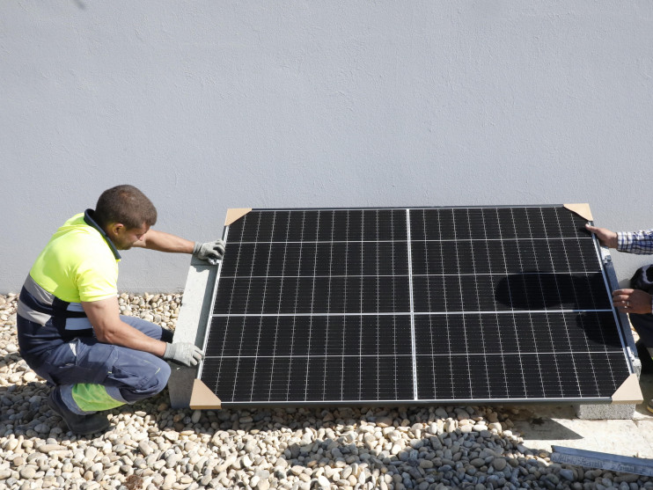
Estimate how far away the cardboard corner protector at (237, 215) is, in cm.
649.6
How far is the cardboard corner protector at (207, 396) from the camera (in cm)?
518.4
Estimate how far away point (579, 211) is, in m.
6.504
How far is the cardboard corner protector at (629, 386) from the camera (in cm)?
519.5
